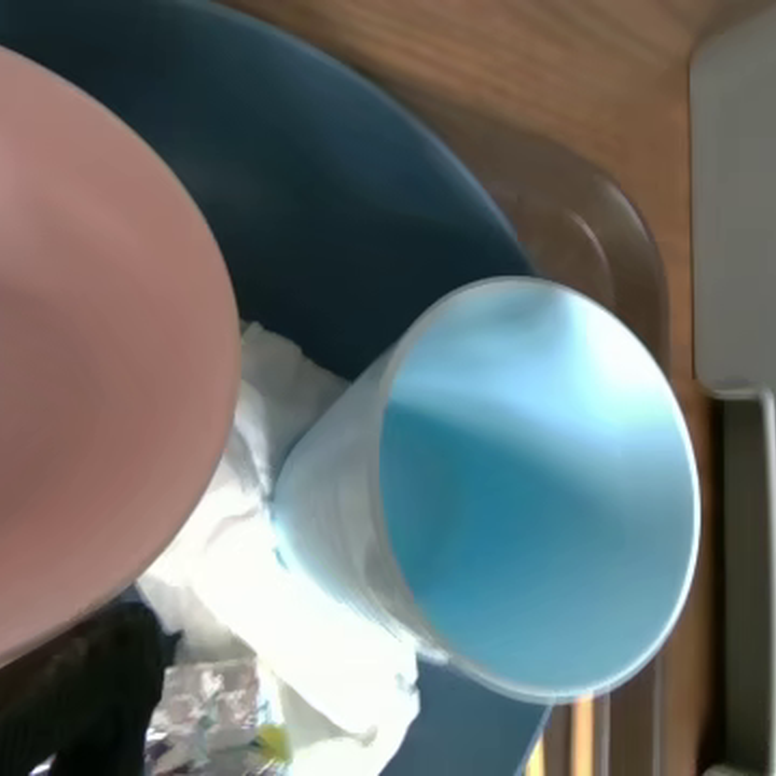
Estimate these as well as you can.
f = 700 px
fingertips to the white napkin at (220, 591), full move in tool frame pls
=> 58 millimetres to the left, 35 millimetres down, 47 millimetres forward
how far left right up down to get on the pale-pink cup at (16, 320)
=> 66 millimetres to the left, 38 millimetres up
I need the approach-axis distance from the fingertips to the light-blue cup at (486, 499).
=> 84 millimetres
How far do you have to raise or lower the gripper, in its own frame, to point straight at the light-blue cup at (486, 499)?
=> 36 millimetres down
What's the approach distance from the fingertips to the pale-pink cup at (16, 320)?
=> 22 millimetres
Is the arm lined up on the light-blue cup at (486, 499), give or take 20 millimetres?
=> no
